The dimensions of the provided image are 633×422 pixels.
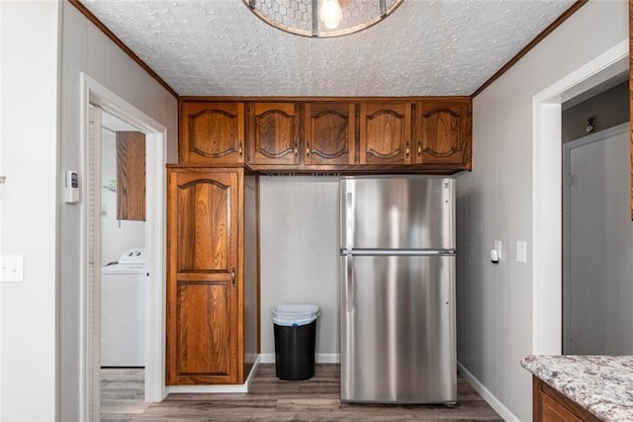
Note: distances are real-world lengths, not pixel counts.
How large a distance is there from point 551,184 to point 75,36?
103 inches

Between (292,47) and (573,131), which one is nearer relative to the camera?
(292,47)

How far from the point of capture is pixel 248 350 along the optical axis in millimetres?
3068

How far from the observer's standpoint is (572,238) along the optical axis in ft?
9.80

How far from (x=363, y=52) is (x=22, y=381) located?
2438 mm

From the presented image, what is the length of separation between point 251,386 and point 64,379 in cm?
159

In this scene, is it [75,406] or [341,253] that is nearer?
[75,406]

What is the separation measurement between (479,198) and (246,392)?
2387 millimetres

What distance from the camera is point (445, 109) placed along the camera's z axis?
309 centimetres

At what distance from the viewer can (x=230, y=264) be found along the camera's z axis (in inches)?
110

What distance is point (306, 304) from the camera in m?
3.48

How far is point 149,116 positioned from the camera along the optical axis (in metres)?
2.56

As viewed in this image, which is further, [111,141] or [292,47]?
[111,141]

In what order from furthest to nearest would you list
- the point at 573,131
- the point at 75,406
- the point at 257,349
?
1. the point at 257,349
2. the point at 573,131
3. the point at 75,406

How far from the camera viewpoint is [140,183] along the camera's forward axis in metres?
3.37

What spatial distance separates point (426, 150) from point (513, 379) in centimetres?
178

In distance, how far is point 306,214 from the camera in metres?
3.58

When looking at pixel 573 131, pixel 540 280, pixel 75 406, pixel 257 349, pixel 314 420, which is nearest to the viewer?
pixel 75 406

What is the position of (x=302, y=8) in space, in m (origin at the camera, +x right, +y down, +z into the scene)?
(-0.05, -0.75, 1.36)

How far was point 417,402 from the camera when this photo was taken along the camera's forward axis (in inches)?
103

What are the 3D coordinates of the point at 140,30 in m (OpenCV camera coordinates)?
(-0.96, -0.99, 2.01)

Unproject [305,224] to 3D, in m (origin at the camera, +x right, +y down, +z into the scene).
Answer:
(-0.11, 0.13, 3.58)

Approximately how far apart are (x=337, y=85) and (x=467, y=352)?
2.46 m
